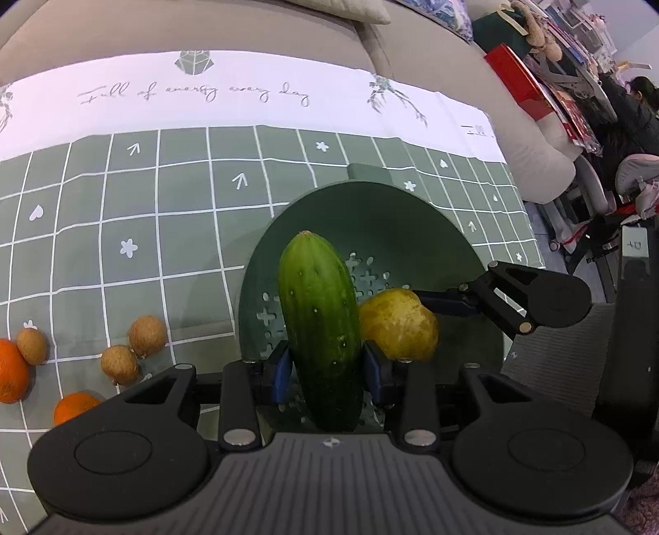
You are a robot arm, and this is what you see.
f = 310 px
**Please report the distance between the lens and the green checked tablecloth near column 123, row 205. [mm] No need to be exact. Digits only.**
198

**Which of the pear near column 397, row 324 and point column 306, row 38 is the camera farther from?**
point column 306, row 38

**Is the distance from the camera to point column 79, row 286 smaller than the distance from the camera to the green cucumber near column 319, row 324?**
no

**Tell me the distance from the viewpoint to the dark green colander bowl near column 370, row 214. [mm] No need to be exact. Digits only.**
218

